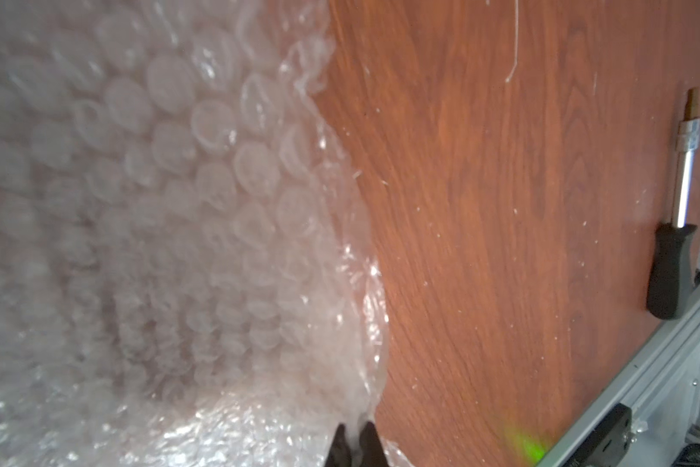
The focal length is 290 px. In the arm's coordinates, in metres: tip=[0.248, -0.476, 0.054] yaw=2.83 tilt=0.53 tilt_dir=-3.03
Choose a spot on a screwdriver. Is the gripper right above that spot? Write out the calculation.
Screwdriver: pixel (679, 215)
Spot straight below the gripper: (324, 377)
Error right in the picture ~ 0.322 m
Error up in the picture ~ 0.048 m
Picture right, in the arm's axes = (cos(yaw), sin(yaw)) = (cos(2.83), sin(2.83)) = (-0.952, 0.307)
Picture up, in the arm's axes = (-sin(yaw), cos(yaw)) = (-0.307, -0.952)
Move = error right * picture right + error up * picture up = 0.322 * (-0.952, 0.307) + 0.048 * (-0.307, -0.952) = (-0.321, 0.053) m
Goal = tip + move = (0.248, -0.476) + (-0.321, 0.053) = (-0.073, -0.423) m
Length of the move = sqrt((-0.321)**2 + 0.053**2) = 0.325 m
Lined up (within 0.02 m)? 0.325 >= 0.02, so no
